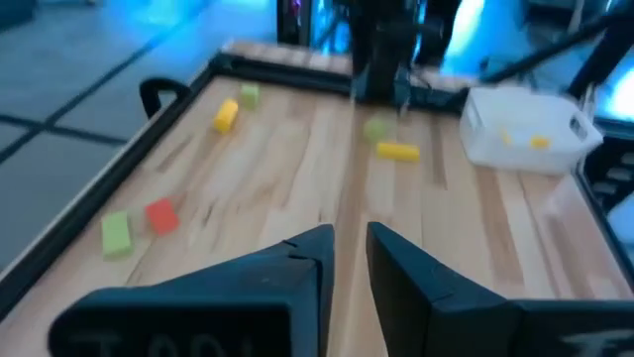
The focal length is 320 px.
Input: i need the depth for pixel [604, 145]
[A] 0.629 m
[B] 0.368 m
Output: [A]
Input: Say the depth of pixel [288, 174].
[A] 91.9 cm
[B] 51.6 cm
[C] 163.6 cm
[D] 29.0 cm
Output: [B]
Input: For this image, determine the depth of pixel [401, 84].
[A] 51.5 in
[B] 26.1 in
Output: [B]
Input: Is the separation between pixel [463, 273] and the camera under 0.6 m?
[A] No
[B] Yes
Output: [B]
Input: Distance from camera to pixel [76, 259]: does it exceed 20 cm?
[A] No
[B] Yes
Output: [B]
